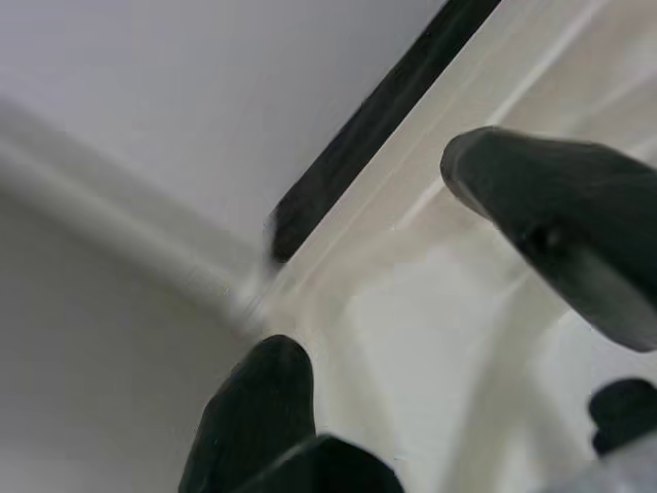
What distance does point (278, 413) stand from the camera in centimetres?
7.2

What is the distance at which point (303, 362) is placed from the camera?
0.295ft

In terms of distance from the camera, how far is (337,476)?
51 mm

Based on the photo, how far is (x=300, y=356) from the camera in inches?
3.57
